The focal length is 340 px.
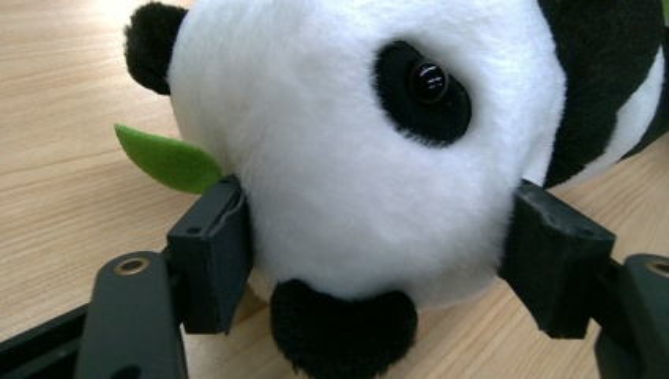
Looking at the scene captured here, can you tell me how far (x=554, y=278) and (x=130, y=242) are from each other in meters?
0.138

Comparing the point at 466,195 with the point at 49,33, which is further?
the point at 49,33

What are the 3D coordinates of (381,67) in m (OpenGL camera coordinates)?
(0.011, 0.029, -0.081)

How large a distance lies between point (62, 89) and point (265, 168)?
14.4 centimetres

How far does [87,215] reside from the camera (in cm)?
13.3

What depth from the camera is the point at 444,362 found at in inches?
5.33

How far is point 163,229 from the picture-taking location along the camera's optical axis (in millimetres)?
137

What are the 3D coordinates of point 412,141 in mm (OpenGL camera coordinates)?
(19, 11, -82)

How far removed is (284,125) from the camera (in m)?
0.084

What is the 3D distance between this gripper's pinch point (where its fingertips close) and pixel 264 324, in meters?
0.059

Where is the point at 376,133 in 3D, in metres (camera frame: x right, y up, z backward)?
(0.010, 0.013, -0.081)

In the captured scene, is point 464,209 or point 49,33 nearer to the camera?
point 464,209

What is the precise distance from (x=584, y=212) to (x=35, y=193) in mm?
282

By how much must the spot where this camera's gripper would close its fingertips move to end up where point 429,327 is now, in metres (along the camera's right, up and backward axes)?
(0.030, -0.051, -0.030)

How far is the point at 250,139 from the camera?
90mm

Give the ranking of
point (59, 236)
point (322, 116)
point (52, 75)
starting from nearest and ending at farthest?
1. point (322, 116)
2. point (59, 236)
3. point (52, 75)

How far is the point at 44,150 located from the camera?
0.472 ft

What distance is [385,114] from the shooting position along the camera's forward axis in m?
0.081

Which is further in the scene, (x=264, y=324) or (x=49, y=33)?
(x=49, y=33)

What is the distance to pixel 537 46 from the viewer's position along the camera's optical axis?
89mm

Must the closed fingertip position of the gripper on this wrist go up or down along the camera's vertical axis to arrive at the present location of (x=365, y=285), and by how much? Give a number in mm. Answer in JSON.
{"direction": "down", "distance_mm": 18}

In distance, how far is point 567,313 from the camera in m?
0.069

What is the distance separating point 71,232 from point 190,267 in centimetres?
9.2

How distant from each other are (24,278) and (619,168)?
0.342m

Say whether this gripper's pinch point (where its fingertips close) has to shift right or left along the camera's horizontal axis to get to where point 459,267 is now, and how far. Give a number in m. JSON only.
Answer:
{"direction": "right", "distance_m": 0.023}

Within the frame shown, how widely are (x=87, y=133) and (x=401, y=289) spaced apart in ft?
0.503

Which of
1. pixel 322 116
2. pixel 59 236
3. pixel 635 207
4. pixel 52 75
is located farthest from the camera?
pixel 635 207
